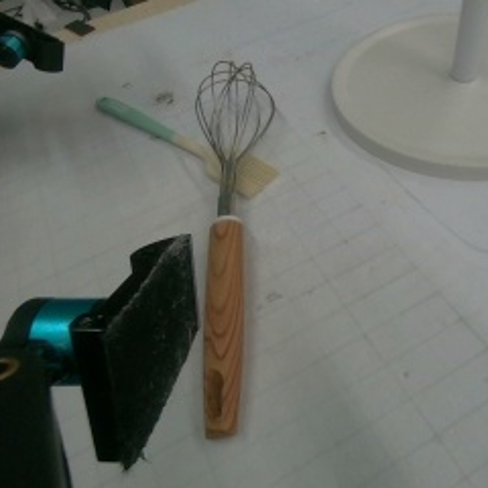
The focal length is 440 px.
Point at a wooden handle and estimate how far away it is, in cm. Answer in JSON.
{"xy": [224, 283], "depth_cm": 23.6}
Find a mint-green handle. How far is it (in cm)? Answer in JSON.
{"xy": [114, 106], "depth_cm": 38.3}
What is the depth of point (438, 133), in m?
0.308
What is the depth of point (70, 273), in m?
0.281
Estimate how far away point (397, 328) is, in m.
0.232
